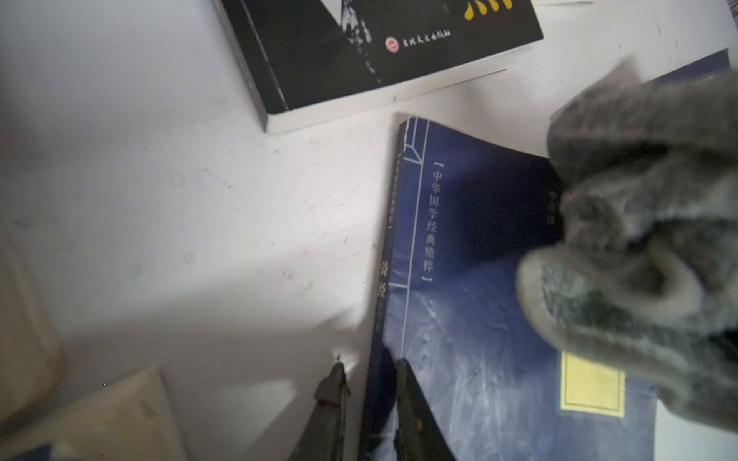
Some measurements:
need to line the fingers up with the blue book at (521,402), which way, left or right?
I'd say right.
